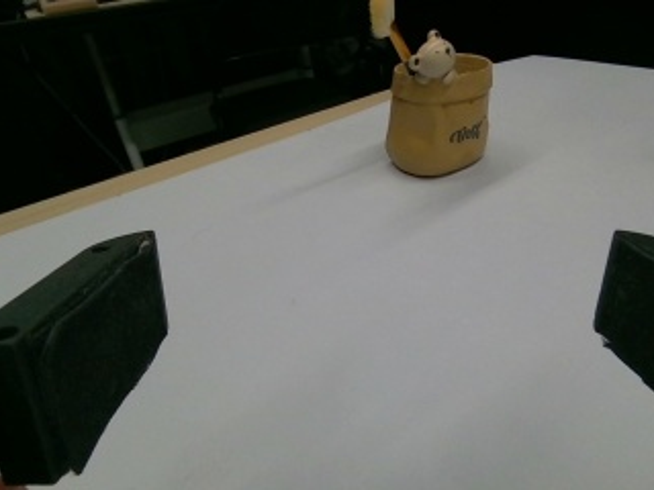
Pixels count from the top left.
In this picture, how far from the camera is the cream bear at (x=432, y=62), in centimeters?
Relative to the camera, the cream bear at (x=432, y=62) sits at a depth of 30.1 cm.
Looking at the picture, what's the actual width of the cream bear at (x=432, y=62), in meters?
Measured across, the cream bear at (x=432, y=62) comes to 0.032 m.
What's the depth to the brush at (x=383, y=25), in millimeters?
From where the picture was taken, the brush at (x=383, y=25) is about 277 mm away.
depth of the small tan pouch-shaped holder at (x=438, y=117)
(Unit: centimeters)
The distance between the lens and the small tan pouch-shaped holder at (x=438, y=117) is 32.8 cm.
